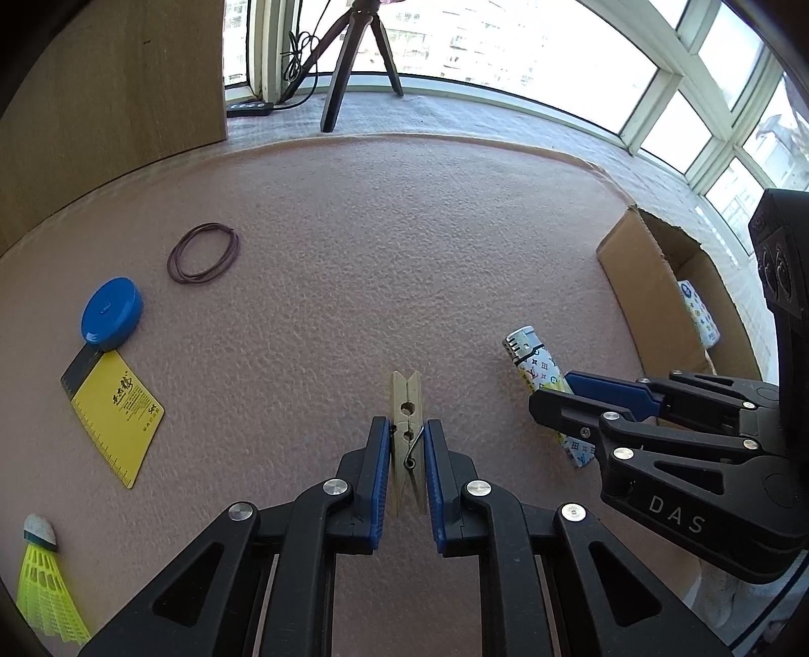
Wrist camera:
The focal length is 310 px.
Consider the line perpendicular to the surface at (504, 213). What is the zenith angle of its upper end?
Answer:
0°
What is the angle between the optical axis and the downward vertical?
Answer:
32°
